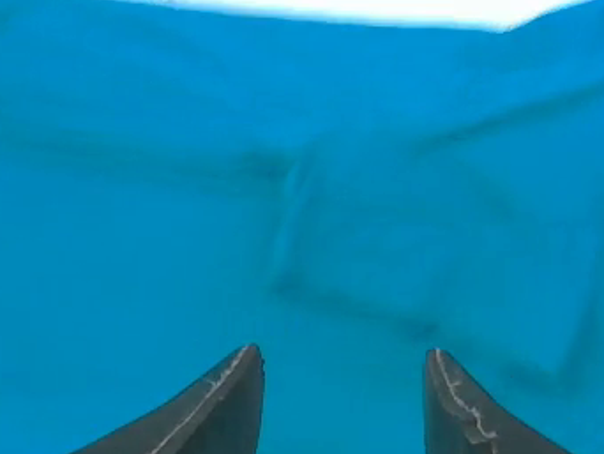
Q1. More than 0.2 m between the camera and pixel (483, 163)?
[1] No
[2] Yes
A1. 2

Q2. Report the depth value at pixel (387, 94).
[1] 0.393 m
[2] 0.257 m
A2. 1

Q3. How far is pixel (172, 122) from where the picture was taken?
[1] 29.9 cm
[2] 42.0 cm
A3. 2

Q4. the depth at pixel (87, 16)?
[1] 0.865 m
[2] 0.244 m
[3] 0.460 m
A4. 3

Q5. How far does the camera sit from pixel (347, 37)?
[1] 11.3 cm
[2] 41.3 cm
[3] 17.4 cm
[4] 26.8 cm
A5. 2

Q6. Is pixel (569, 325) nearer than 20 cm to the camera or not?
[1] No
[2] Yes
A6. 1

